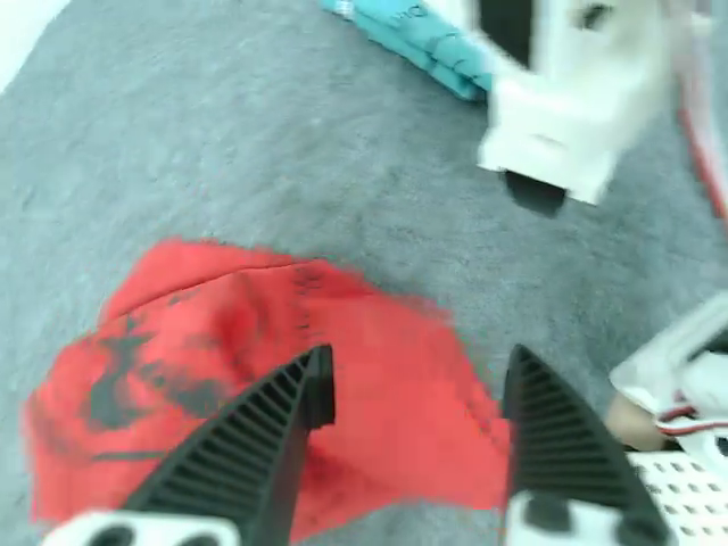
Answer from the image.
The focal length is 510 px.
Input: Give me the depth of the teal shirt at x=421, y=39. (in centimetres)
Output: Depth: 34.5 centimetres.
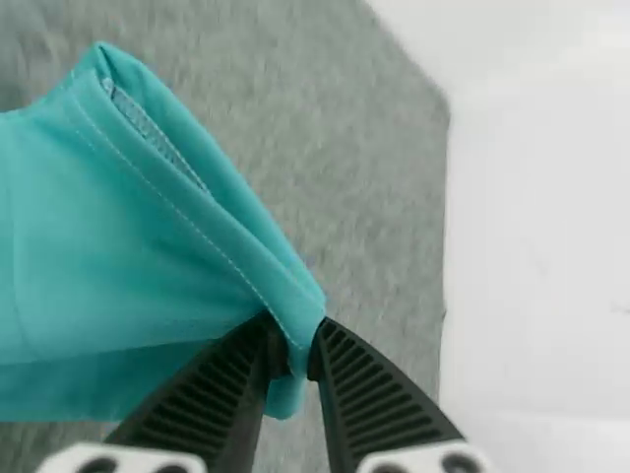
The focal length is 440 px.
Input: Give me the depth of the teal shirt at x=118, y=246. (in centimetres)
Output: Depth: 13.9 centimetres.
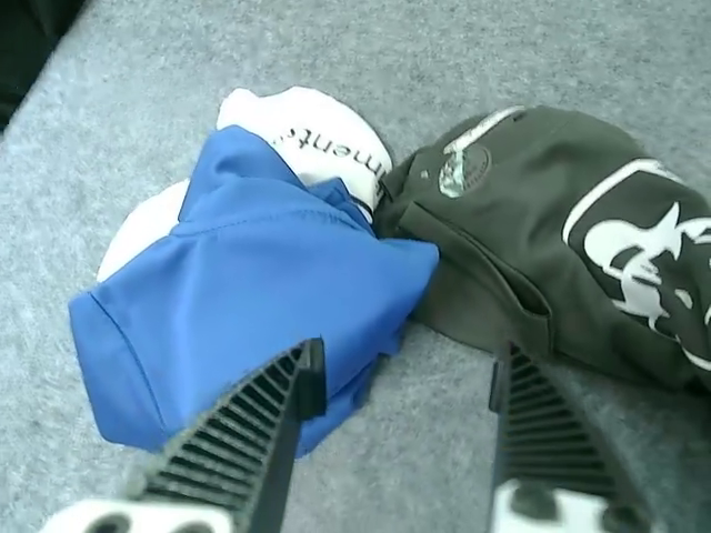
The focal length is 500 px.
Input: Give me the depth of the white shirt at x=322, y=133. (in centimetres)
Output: Depth: 33.2 centimetres.
